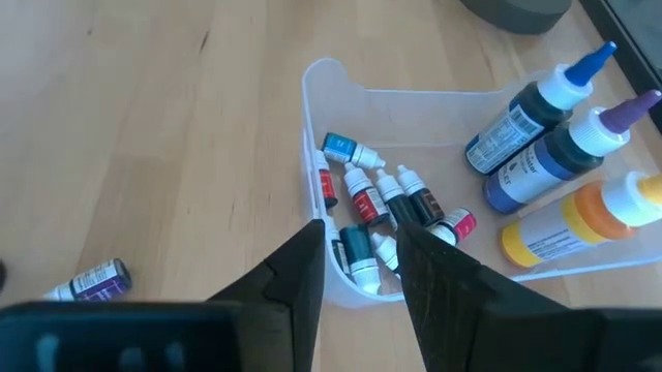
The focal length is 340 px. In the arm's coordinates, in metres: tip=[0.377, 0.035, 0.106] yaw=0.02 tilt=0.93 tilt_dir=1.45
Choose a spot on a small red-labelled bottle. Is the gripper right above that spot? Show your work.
Small red-labelled bottle: at (368, 203)
Where the gripper would land: (312, 314)
Gap right in the picture ≈ 0.032 m
Gap up in the picture ≈ 0.070 m
Picture right, in the arm's axes = (cos(yaw), sin(yaw)) = (cos(0.02), sin(0.02)) = (1.000, 0.020)
Picture up, in the arm's axes = (-sin(yaw), cos(yaw)) = (-0.020, 1.000)
Move = gap right × picture right + gap up × picture up = 0.032 × (1.000, 0.020) + 0.070 × (-0.020, 1.000) = (0.031, 0.071) m
Target = tip + move = (0.377, 0.035) + (0.031, 0.071) = (0.408, 0.106) m
Distance to move = √(0.031² + 0.071²) = 0.077 m
Lined up (within 0.02 m)? 0.077 ≥ 0.02, so no
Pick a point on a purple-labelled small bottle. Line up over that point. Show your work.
Purple-labelled small bottle: at (569, 153)
Where the gripper would land: (312, 314)
Gap right in the picture ≈ 0.147 m
Gap up in the picture ≈ 0.086 m
Picture right, in the arm's axes = (cos(yaw), sin(yaw)) = (cos(0.02), sin(0.02)) = (1.000, 0.020)
Picture up, in the arm's axes = (-sin(yaw), cos(yaw)) = (-0.020, 1.000)
Move = gap right × picture right + gap up × picture up = 0.147 × (1.000, 0.020) + 0.086 × (-0.020, 1.000) = (0.145, 0.089) m
Target = tip + move = (0.377, 0.035) + (0.145, 0.089) = (0.522, 0.124) m
Distance to move = √(0.145² + 0.089²) = 0.170 m
Lined up before the move (within 0.02 m)? 0.170 ≥ 0.02, so no
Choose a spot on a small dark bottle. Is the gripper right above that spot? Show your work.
Small dark bottle: at (426, 206)
Where the gripper would land: (312, 314)
Gap right in the picture ≈ 0.074 m
Gap up in the picture ≈ 0.072 m
Picture right, in the arm's axes = (cos(yaw), sin(yaw)) = (cos(0.02), sin(0.02)) = (1.000, 0.020)
Picture up, in the arm's axes = (-sin(yaw), cos(yaw)) = (-0.020, 1.000)
Move = gap right × picture right + gap up × picture up = 0.074 × (1.000, 0.020) + 0.072 × (-0.020, 1.000) = (0.073, 0.073) m
Target = tip + move = (0.377, 0.035) + (0.073, 0.073) = (0.450, 0.108) m
Distance to move = √(0.073² + 0.073²) = 0.103 m
Lined up (within 0.02 m)? 0.103 ≥ 0.02, so no
